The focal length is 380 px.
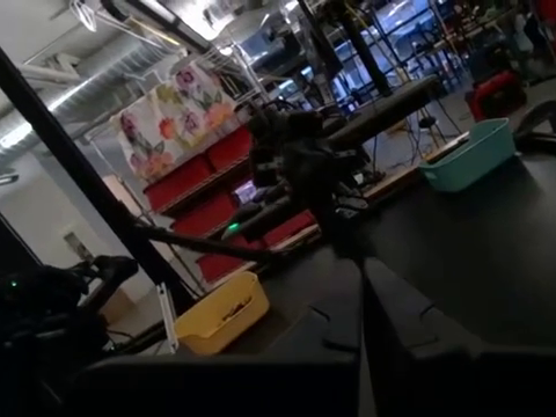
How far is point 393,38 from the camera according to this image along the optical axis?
439.4 cm

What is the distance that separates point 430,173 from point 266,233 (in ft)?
2.066

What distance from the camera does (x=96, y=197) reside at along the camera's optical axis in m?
0.788

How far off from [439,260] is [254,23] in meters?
5.681

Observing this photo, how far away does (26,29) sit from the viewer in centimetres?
370.8

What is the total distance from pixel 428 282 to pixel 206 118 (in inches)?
96.01

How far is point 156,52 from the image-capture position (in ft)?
15.400

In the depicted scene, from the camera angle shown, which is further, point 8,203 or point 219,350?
point 8,203

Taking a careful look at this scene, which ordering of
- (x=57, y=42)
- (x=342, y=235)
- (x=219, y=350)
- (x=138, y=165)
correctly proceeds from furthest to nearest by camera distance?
(x=57, y=42), (x=138, y=165), (x=342, y=235), (x=219, y=350)

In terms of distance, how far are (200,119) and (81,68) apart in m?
2.748

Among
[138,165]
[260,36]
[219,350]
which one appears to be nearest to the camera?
[219,350]

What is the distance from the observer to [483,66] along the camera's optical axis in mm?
4022

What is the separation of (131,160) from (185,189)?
413mm

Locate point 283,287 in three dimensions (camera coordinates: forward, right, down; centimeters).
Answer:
(68.2, 1.1, 14.3)

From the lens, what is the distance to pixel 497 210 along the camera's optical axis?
47.1 centimetres

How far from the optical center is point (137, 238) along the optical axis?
31.58 inches

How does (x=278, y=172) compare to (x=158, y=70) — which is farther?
(x=158, y=70)

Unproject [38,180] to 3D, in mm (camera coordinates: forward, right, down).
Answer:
(4977, -2938, -349)

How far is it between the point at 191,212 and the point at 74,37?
2.645 metres

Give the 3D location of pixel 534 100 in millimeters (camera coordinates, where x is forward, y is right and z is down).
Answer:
(3291, 2405, -1018)

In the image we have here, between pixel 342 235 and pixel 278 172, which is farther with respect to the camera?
pixel 342 235

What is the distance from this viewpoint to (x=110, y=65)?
15.024 ft

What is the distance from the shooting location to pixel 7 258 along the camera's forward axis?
2677mm
